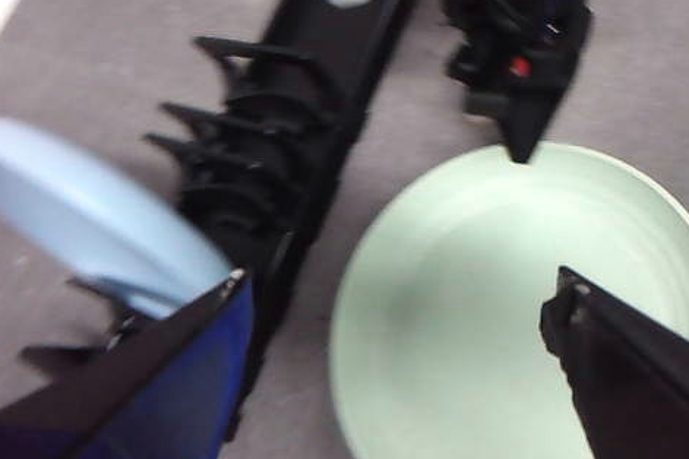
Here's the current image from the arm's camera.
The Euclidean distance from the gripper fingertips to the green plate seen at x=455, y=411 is 10 inches.
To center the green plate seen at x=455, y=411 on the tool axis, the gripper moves 1 inch to the right and 7 inches down.
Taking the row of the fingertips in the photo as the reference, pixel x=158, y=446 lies below it.
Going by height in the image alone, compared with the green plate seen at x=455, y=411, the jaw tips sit higher.
